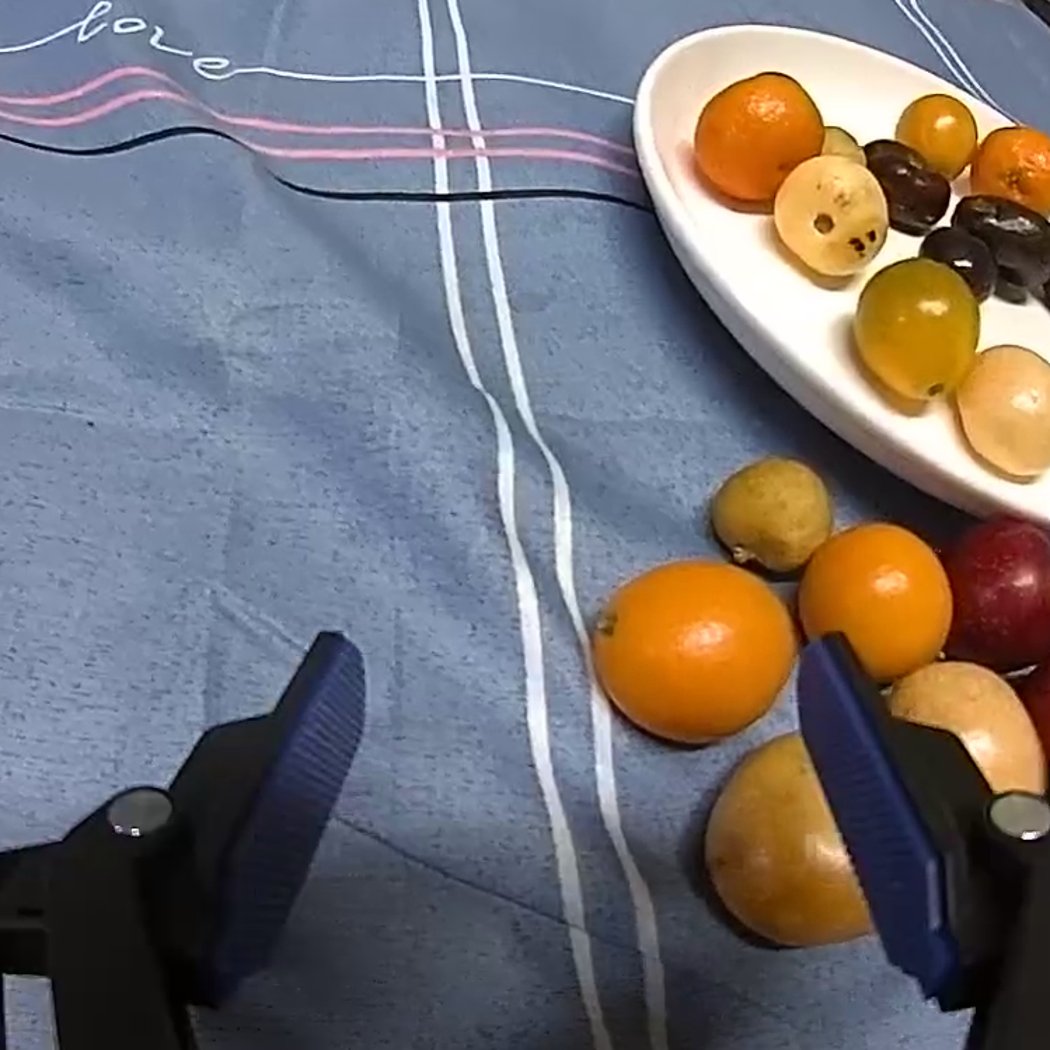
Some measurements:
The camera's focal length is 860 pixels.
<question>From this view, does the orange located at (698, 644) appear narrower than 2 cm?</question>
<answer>No.</answer>
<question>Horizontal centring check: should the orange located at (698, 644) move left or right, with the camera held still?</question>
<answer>Left.</answer>
